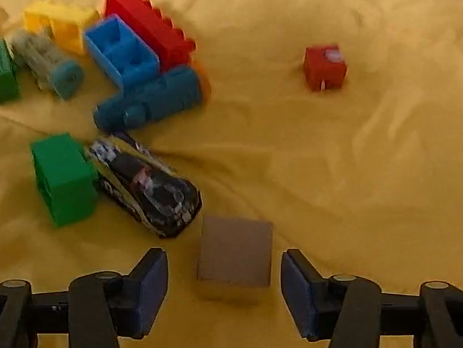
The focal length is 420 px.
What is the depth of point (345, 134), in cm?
23.0
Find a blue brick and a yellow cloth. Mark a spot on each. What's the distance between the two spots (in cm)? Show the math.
Blue brick: at (129, 61), depth ≈ 23.7 cm
Yellow cloth: at (408, 176), depth ≈ 21.6 cm
Gap across the image ≈ 16.9 cm
Depth gap = 23.7 - 21.6 = 2.1 cm
Straight-line distance = √(gap across the image² + depth gap²) = √(16.9² + 2.1²) = 17.0 cm
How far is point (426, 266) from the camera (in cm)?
19.0
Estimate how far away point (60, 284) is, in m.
0.18
